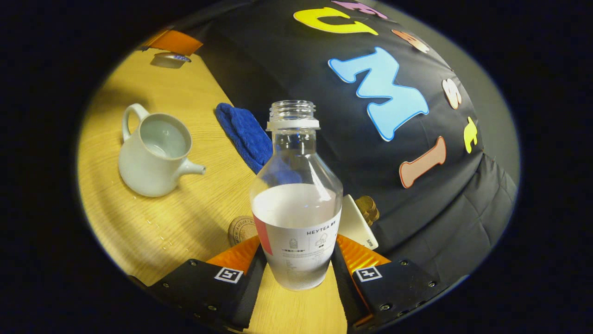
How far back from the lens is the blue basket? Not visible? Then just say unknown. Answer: unknown
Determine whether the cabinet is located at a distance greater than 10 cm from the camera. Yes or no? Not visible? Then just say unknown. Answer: unknown
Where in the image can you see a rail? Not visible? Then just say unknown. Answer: unknown
